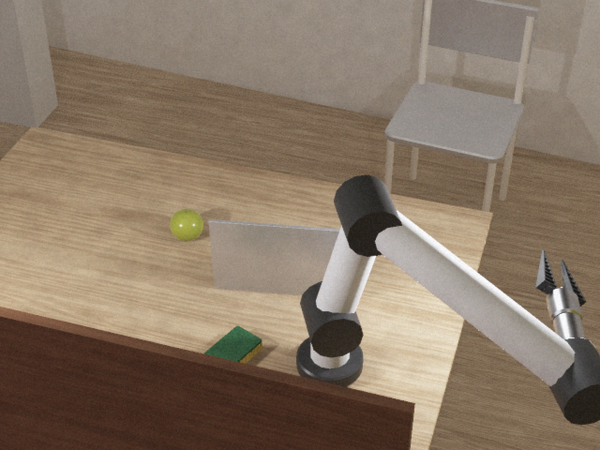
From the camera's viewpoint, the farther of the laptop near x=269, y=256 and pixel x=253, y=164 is pixel x=253, y=164.
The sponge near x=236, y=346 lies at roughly two hundred twenty-six centimetres from the camera.
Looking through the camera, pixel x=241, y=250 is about two hundred thirty-five centimetres away.
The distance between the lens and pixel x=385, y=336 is two hundred thirty-three centimetres.
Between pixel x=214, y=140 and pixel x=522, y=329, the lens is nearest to pixel x=522, y=329.
